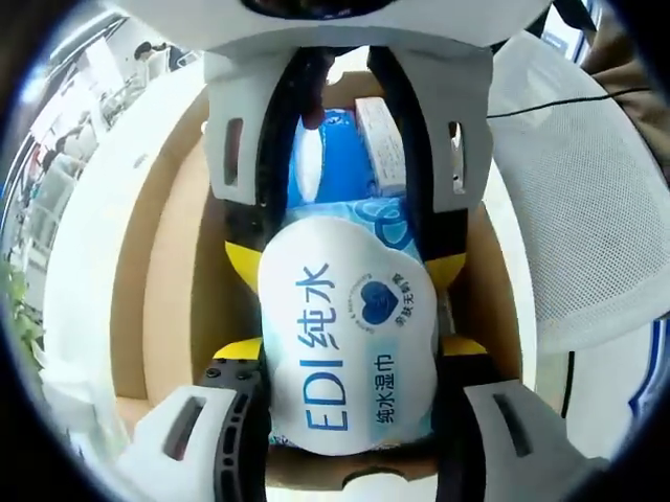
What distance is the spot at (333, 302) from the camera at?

The spot at (333, 302) sits 78 millimeters from the camera.

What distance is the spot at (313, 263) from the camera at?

The spot at (313, 263) sits 83 millimeters from the camera.

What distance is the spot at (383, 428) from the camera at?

The spot at (383, 428) sits 61 millimeters from the camera.

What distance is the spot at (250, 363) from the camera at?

The spot at (250, 363) sits 72 millimeters from the camera.

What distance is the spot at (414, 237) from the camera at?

The spot at (414, 237) sits 91 millimeters from the camera.

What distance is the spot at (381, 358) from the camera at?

The spot at (381, 358) sits 71 millimeters from the camera.

